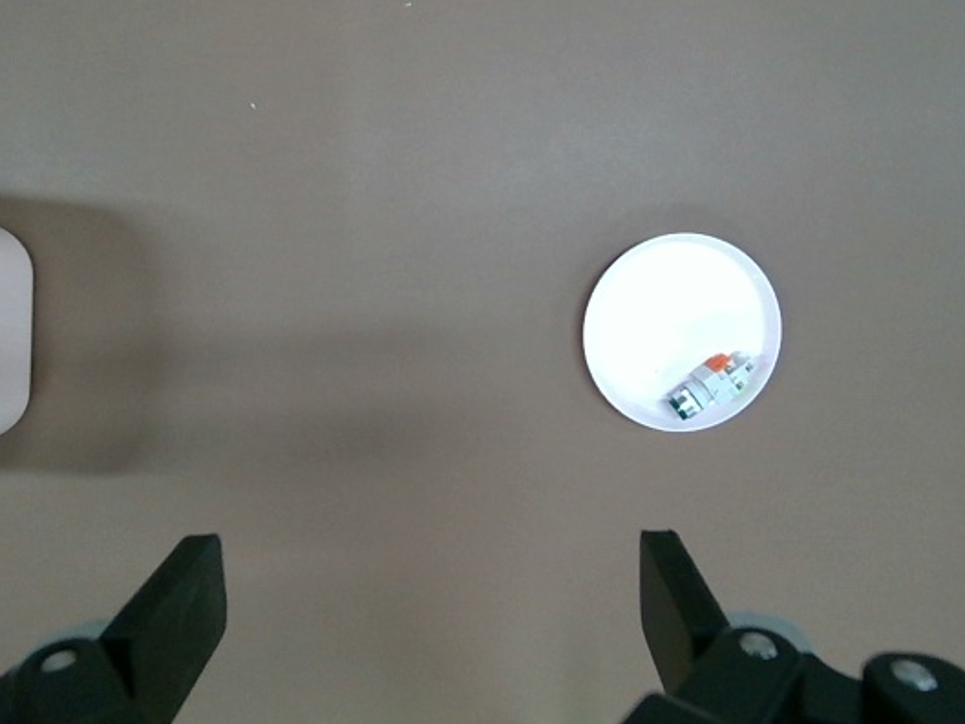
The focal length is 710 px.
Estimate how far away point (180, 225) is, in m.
0.646
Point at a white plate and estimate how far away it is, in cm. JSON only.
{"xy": [684, 298], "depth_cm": 65.8}
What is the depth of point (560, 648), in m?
0.691
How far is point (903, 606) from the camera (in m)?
0.695
